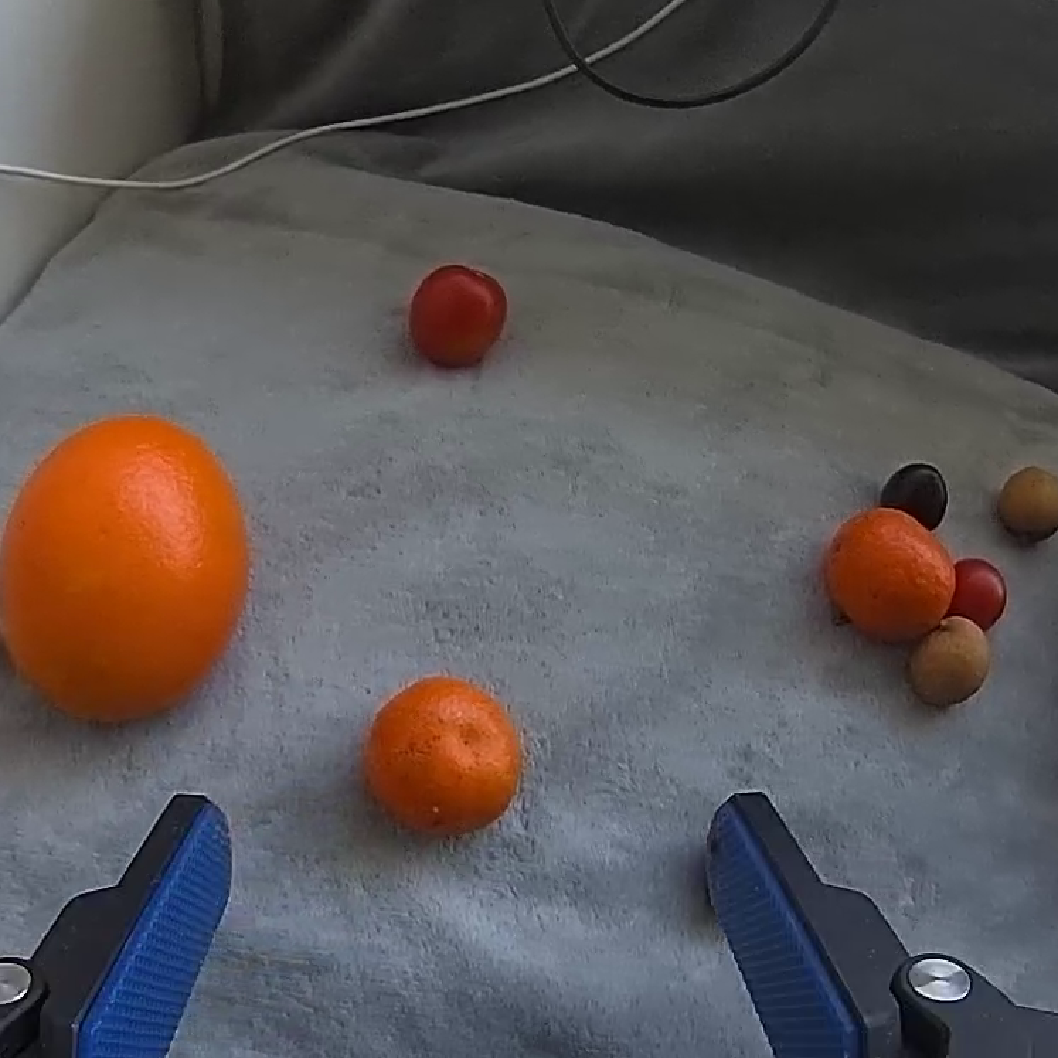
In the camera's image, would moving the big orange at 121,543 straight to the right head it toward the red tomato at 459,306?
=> Yes
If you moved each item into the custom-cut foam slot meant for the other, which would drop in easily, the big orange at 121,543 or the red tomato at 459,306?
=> The red tomato
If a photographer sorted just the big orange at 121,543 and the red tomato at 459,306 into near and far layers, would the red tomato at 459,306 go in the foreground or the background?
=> The background
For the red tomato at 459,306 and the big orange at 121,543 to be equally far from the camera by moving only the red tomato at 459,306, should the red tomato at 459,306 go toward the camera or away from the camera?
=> Toward the camera
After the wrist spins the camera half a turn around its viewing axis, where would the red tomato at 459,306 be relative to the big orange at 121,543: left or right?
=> Left
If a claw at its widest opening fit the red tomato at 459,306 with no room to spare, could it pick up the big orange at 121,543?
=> No
